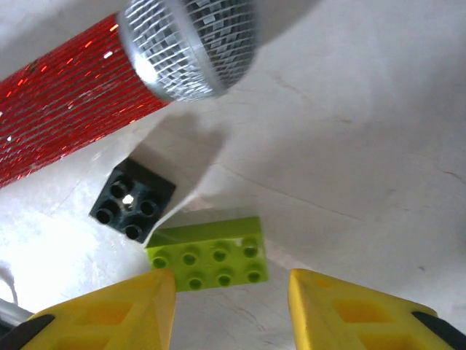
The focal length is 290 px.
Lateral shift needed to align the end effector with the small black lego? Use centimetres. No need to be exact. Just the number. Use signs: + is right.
-5

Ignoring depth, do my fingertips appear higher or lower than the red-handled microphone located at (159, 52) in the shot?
Lower

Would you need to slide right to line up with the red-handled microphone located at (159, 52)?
No

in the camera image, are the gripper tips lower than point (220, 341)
No

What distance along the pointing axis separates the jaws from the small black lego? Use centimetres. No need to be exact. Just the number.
6

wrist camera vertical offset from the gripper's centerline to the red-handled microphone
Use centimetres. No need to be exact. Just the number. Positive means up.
7

